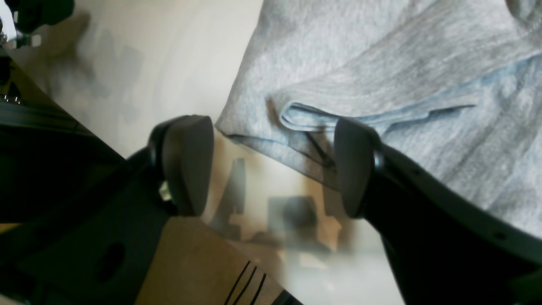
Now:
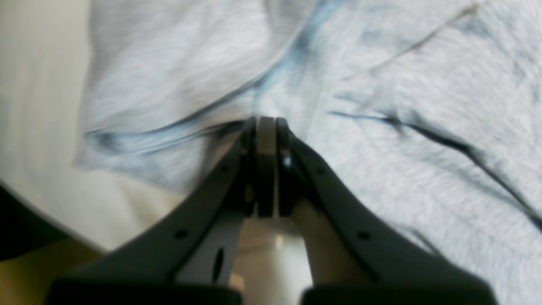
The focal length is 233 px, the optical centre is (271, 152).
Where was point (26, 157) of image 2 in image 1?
[139, 119]
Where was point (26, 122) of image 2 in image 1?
[147, 86]
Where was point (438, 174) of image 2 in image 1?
out of view
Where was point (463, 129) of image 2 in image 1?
out of view
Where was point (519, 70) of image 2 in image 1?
out of view
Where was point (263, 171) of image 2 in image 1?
moved
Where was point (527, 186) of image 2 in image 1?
out of view
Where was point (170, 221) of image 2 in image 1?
on the gripper
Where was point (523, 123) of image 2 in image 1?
out of view
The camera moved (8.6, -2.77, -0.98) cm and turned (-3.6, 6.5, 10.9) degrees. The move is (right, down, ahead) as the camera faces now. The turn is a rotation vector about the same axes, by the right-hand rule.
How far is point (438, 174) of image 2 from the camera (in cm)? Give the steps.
In image 1: out of view, so can't triangulate
Estimated depth ≈ 12.8 cm
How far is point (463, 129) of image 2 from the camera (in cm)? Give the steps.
In image 1: out of view, so can't triangulate
Estimated depth ≈ 12.1 cm
